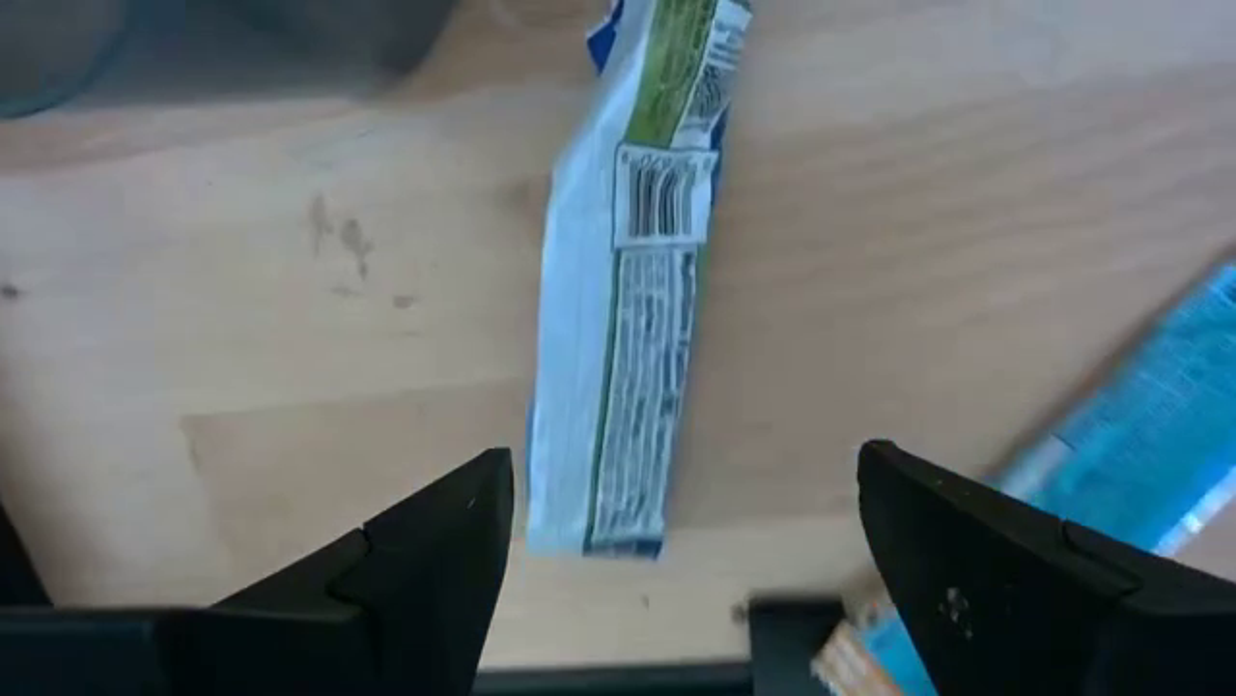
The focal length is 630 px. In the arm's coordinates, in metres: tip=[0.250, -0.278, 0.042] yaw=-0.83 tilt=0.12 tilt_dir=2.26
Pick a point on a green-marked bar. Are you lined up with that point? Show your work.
Green-marked bar: at (628, 348)
Where the gripper would land: (685, 401)
Offset right in the picture ~ -0.012 m
Offset up in the picture ~ 0.014 m
Picture right, in the arm's axes = (cos(yaw), sin(yaw)) = (cos(-0.83), sin(-0.83)) = (0.675, -0.738)
Picture up, in the arm's axes = (-sin(yaw), cos(yaw)) = (0.738, 0.675)
Move = offset right * picture right + offset up * picture up = -0.012 * (0.675, -0.738) + 0.014 * (0.738, 0.675) = (0.002, 0.018) m
Target = tip + move = (0.250, -0.278) + (0.002, 0.018) = (0.252, -0.260) m
Distance to move = sqrt(0.002**2 + 0.018**2) = 0.018 m
Lined up (within 0.02 m)? 0.018 < 0.02, so yes
